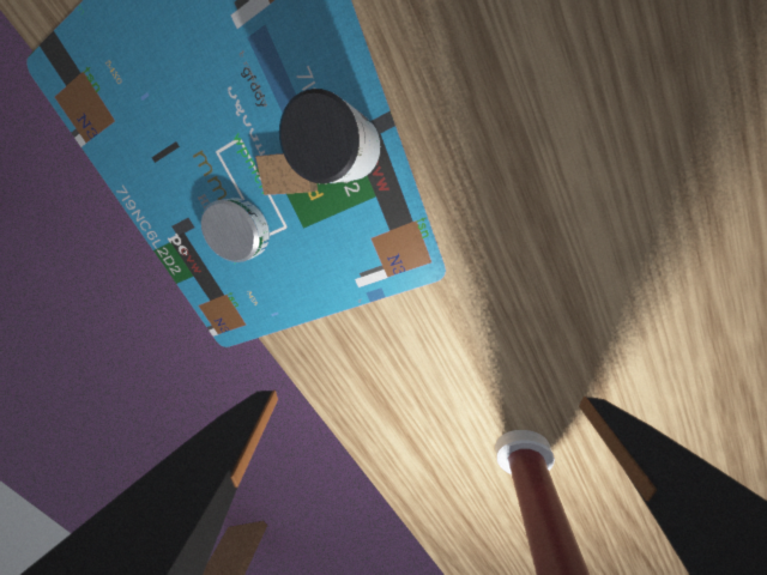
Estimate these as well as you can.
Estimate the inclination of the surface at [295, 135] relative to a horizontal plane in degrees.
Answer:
0
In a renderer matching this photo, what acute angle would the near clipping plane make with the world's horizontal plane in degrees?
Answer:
25
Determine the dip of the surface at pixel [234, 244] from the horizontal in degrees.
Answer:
0
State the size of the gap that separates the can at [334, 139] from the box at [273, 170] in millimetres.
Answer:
14
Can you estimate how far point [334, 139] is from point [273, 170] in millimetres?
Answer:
141
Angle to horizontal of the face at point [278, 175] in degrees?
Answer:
0
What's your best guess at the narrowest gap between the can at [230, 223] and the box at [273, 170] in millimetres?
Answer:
32
